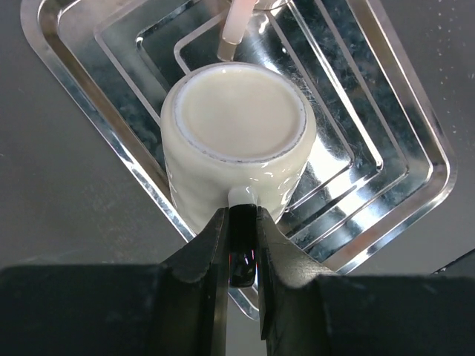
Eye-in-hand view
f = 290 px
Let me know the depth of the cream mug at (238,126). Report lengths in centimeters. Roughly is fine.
14
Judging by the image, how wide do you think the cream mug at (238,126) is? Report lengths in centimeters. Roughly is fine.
7
